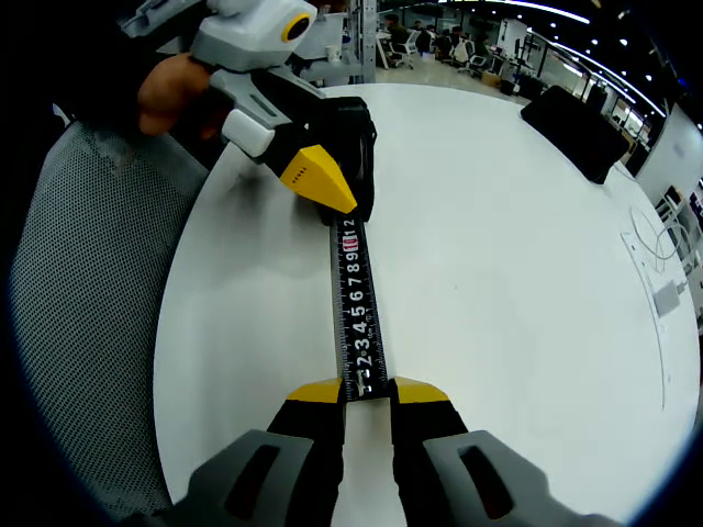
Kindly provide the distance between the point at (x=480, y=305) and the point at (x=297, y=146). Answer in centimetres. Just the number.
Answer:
16
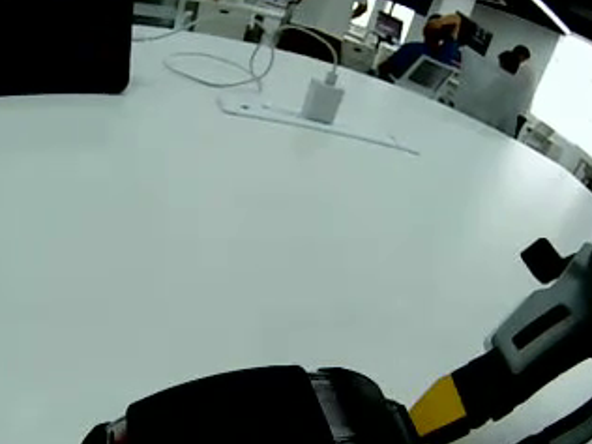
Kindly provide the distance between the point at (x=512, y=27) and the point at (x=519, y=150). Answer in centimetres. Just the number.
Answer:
585
